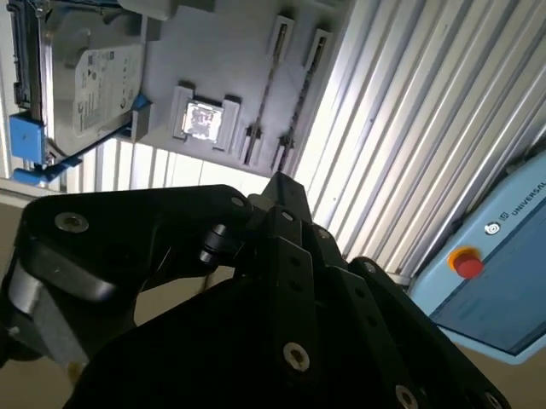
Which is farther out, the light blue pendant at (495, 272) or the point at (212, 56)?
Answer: the light blue pendant at (495, 272)
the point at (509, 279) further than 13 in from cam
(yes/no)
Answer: yes
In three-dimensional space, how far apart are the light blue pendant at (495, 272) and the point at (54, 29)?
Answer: approx. 19.2 in
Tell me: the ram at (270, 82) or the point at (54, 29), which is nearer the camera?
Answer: the point at (54, 29)
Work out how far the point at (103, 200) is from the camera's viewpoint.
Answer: approx. 3.2 in
